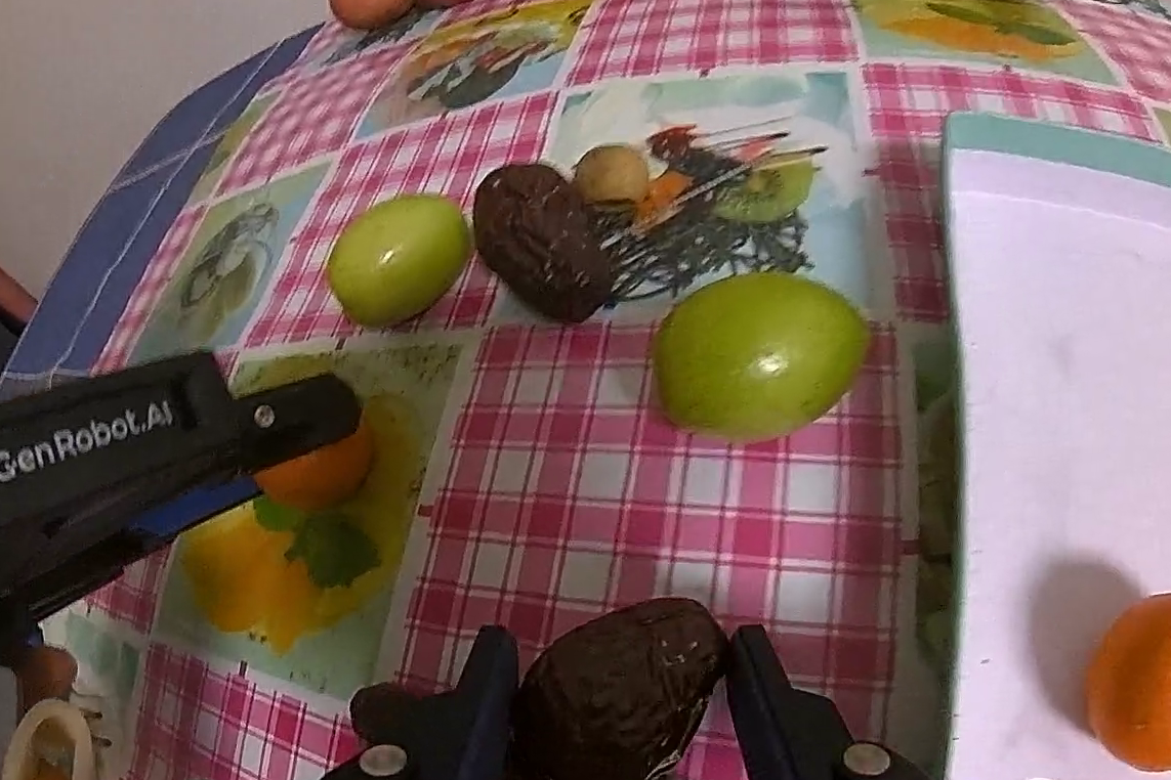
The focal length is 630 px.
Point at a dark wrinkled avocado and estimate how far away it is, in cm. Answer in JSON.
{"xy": [610, 704], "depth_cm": 10.5}
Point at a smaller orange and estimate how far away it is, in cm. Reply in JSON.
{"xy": [320, 477], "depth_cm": 16.5}
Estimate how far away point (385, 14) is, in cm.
34.4
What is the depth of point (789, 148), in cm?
18.9
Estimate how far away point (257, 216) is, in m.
0.278
